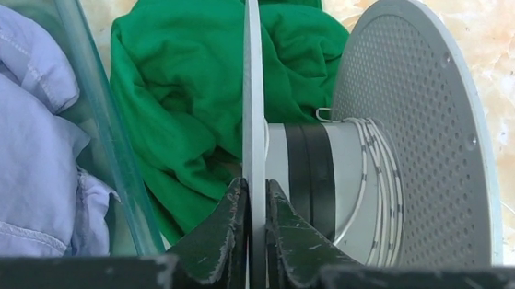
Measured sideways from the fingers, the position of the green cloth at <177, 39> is 5.3 centimetres to the left.
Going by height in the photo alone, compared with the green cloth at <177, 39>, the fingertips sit lower.
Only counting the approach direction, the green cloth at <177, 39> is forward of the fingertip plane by 13.9 centimetres.
